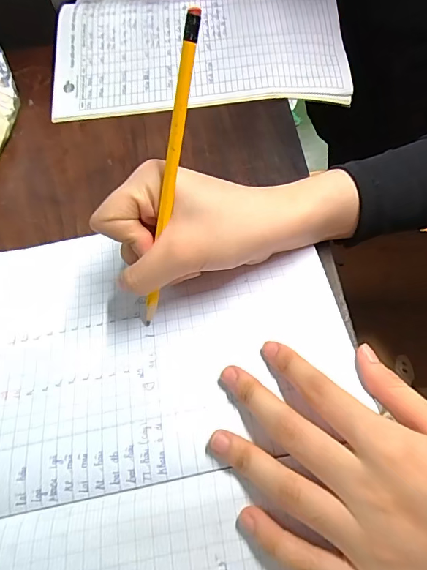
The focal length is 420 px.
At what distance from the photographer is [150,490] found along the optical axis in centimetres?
22.7

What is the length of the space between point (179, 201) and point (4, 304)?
148 mm

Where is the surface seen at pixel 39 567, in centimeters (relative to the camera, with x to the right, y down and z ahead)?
(-8.0, 12.9, 21.4)

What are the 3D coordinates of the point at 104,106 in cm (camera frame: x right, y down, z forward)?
(-10.6, -17.6, 40.2)

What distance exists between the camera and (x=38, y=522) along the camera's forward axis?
0.736 ft

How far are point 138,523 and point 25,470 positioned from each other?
6.8 centimetres

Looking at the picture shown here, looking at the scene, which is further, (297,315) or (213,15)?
(213,15)

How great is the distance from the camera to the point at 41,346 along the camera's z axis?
275mm

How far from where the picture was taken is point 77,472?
23.4 centimetres

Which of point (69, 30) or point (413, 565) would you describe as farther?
point (69, 30)

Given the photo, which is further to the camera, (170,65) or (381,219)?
(170,65)

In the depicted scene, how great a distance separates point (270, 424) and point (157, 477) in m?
0.065

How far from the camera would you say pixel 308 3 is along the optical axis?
16.54 inches

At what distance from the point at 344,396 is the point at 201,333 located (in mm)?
92

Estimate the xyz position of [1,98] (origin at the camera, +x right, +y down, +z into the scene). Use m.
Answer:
(-0.208, -0.184, 0.405)

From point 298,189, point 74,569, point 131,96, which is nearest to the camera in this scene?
point 74,569

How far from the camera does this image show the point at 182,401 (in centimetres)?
24.7

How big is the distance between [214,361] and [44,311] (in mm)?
120

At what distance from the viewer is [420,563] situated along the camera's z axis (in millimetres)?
183

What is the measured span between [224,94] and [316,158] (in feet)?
3.467

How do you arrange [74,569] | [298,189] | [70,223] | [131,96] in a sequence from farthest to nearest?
1. [131,96]
2. [70,223]
3. [298,189]
4. [74,569]

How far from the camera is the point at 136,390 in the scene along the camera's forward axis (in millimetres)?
252

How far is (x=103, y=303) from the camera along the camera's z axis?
0.939ft
